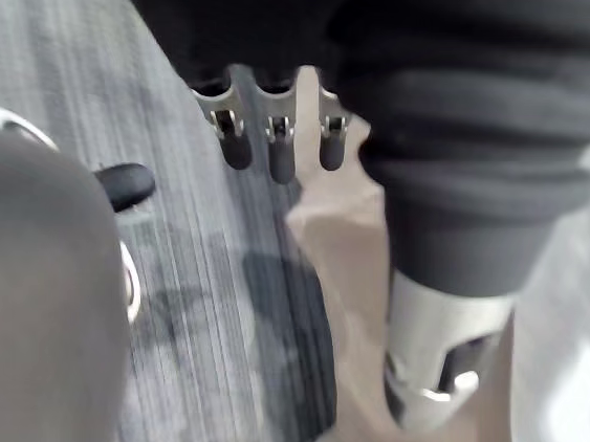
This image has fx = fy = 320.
Need depth of point x=107, y=84 from the camera. Answer in millimetres. No need to be exact. Say it as you would aloud.
five hundred seventy-four millimetres
Give me the depth of point x=86, y=132. Answer in millimetres. No need to be exact. Say it as you would aloud.
five hundred sixty millimetres
Point x=452, y=339 is how far from the camera (millimetres)? No need to be exact. Say it as you would aloud.
seventy-three millimetres
Seen from the camera, which is farther off, point x=333, y=68 or point x=439, y=120?
point x=333, y=68
